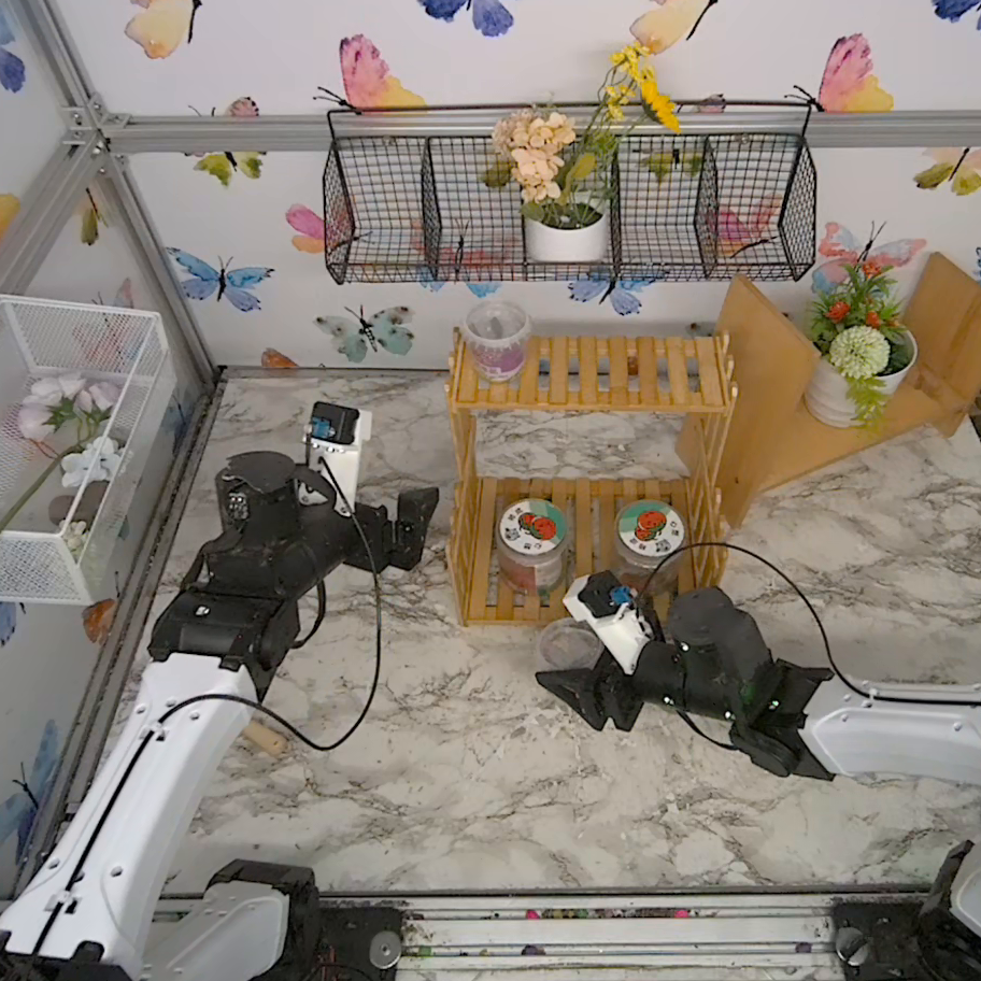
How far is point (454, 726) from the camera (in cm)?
89.5
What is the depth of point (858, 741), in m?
0.597
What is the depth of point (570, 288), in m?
1.158
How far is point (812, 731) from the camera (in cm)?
61.3
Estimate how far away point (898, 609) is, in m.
0.988
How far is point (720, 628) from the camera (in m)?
0.654
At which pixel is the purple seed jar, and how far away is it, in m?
(497, 329), 0.807 m
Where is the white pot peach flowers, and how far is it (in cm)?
(559, 169), 84.2 cm
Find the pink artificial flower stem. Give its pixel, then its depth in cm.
(65, 411), 75.9 cm
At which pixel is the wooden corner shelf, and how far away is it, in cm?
(759, 430), 95.5 cm
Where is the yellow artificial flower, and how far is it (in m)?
(631, 69), 0.834 m
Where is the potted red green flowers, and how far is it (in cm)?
(857, 327), 95.9 cm
